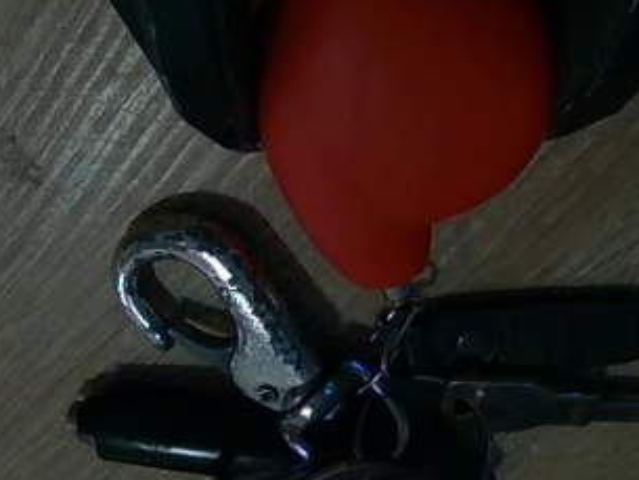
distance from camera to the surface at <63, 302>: 14.1 centimeters
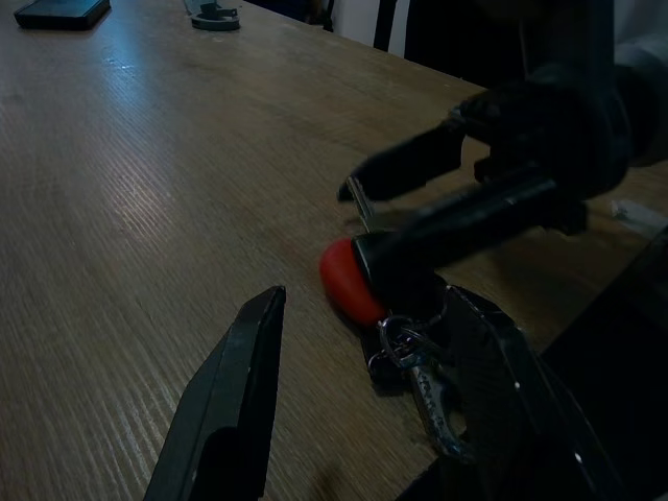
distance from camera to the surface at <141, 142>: 29.5 centimeters
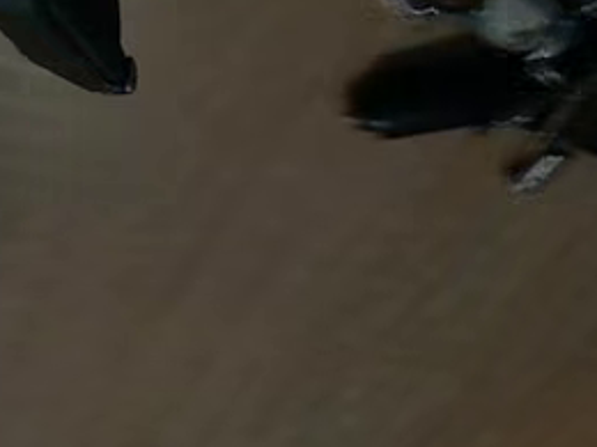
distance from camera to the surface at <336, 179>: 21.0 centimeters
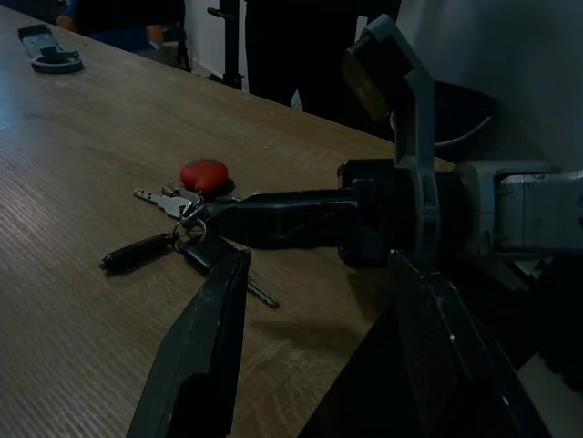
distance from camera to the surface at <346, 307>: 22.5 centimeters
